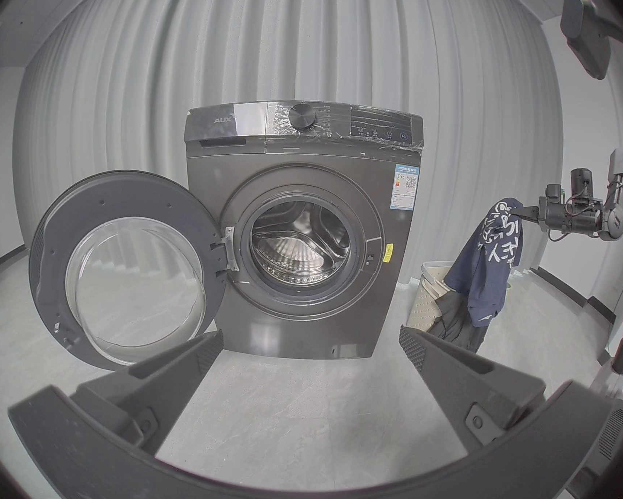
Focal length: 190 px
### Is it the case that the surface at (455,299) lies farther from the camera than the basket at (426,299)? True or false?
false

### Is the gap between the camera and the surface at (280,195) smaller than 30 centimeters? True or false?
false

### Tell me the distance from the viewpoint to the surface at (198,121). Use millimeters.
351

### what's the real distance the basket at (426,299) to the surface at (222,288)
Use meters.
0.727

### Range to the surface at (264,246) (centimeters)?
81.2

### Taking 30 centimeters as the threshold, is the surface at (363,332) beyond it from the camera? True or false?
true

